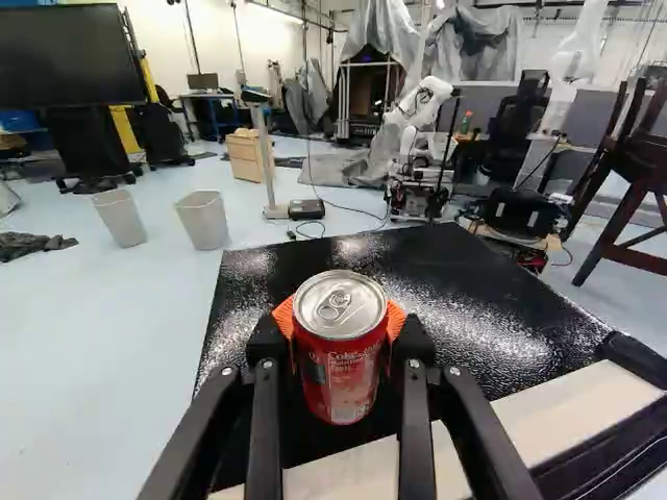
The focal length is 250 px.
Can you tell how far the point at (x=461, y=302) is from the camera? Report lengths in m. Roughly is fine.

About 0.33 m

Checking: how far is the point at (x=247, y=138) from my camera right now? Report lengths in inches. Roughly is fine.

About 121 in

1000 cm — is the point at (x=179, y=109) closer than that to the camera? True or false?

True

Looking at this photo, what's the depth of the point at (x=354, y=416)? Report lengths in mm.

About 177 mm

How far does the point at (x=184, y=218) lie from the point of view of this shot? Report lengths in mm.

About 1787 mm

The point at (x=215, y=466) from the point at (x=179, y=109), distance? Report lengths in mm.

About 7337 mm

